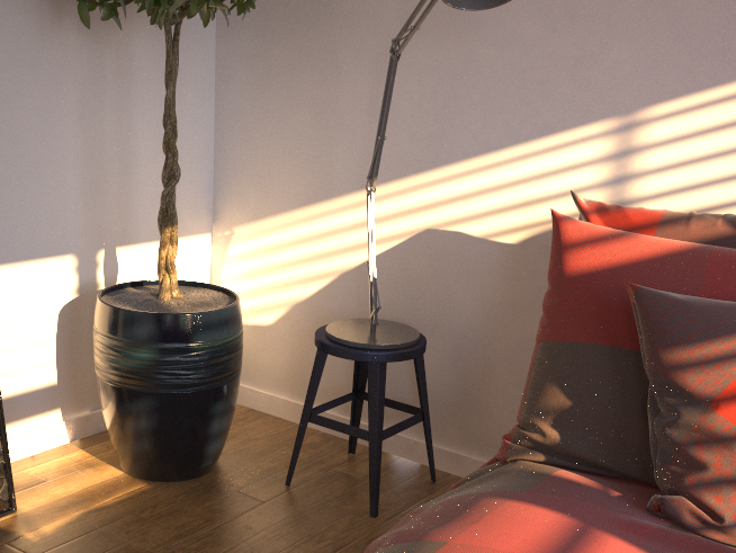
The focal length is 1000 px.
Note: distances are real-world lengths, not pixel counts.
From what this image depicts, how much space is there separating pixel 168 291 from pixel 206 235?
26.1 inches

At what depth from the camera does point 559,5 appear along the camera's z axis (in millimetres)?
2778

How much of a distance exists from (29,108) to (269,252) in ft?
3.02

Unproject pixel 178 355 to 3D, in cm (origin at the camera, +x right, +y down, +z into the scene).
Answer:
(-54, 23, 285)

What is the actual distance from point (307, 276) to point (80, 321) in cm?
75

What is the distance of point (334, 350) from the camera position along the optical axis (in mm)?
2845

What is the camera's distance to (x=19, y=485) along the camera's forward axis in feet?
9.62

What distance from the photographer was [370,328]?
9.72 ft

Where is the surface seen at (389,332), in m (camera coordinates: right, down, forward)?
(0.07, 0.17, 2.96)

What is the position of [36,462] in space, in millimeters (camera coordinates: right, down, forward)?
(-1021, 575, 3100)

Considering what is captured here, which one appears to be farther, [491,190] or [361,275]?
[361,275]

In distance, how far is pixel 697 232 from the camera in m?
2.35

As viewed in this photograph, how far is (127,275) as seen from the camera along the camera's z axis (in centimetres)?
337

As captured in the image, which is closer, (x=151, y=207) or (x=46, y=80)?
(x=46, y=80)

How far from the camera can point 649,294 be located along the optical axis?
1979mm

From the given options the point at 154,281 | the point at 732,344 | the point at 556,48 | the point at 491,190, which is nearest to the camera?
the point at 732,344

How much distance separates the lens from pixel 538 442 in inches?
81.8

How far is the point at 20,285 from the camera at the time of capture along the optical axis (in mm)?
3034

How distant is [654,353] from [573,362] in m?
0.22

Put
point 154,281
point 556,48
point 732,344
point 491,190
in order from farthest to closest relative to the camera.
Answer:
1. point 154,281
2. point 491,190
3. point 556,48
4. point 732,344

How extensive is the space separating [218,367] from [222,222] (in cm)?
83

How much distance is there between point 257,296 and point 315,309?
0.87 feet
